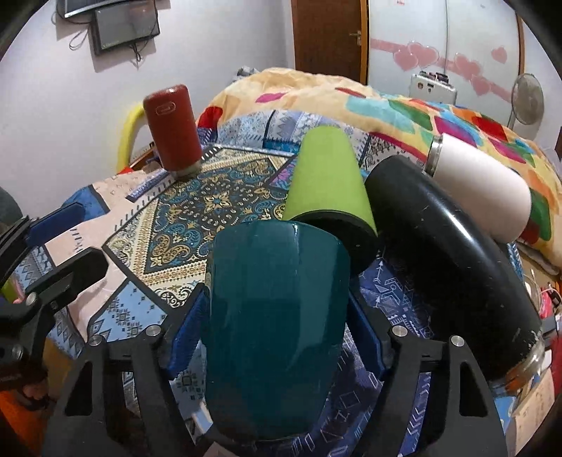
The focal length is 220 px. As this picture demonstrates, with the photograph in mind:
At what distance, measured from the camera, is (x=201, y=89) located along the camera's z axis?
125.9 centimetres

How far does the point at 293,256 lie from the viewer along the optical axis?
82 mm

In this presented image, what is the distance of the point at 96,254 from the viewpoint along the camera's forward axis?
0.080 metres

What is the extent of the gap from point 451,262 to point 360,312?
2.93 inches

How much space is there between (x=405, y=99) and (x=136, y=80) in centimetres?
137.8

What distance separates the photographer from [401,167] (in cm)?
14.6

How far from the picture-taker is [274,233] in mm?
85

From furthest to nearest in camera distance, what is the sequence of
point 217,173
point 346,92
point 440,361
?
point 346,92, point 217,173, point 440,361

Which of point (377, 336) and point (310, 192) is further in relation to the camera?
point (310, 192)

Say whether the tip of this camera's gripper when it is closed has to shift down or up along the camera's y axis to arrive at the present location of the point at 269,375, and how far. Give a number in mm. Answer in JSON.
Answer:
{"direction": "down", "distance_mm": 17}

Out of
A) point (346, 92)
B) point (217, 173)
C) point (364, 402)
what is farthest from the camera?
point (346, 92)

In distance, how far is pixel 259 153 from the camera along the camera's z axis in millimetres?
306

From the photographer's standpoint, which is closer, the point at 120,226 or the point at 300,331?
the point at 300,331

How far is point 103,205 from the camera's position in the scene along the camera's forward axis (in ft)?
1.242

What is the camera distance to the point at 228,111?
600mm

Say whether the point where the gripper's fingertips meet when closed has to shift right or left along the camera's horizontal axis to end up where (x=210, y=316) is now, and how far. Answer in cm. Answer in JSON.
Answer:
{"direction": "left", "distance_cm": 2.9}

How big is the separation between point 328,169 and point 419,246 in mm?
84

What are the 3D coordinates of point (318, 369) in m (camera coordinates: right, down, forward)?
(0.017, 0.055, 0.074)

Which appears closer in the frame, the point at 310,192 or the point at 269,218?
the point at 310,192

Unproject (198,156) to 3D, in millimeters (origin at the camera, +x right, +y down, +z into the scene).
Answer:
(-100, -101, 262)

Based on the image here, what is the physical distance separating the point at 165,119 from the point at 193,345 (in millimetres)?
235

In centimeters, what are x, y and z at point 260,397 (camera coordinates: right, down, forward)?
(-0.6, 6.4, 6.7)

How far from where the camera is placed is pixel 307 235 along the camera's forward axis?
0.086 metres

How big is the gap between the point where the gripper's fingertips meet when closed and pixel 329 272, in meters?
0.052

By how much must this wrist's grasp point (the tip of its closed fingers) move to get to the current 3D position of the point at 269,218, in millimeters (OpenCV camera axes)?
(-6, -51, 76)

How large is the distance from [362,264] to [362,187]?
5.5 centimetres

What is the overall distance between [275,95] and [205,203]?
1.543 ft
